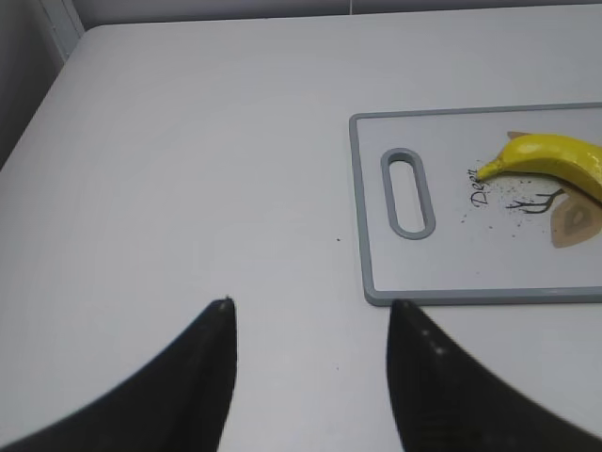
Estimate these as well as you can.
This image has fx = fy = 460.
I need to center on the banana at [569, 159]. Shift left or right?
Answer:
right
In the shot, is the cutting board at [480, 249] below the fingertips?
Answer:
no
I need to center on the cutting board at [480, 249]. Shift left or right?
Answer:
right
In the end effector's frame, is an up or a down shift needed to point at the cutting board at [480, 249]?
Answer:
down
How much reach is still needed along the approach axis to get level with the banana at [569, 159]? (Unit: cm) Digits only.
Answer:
29.8
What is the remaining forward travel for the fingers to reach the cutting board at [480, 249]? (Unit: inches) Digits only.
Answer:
9.9
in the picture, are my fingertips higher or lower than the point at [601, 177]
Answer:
lower
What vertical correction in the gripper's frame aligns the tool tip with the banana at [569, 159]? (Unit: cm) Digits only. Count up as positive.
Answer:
-2.7
